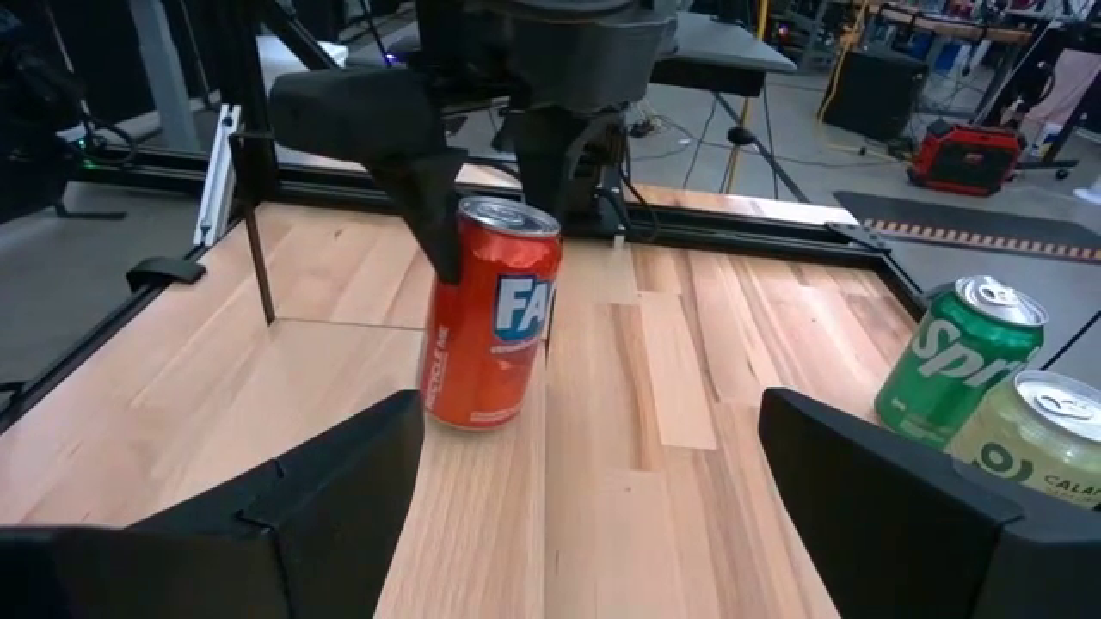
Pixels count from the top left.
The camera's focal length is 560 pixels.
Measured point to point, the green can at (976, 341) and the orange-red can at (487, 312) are 32.0 cm apart.
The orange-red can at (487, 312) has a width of 6.0 cm.
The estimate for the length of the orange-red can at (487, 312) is 13.0 cm.
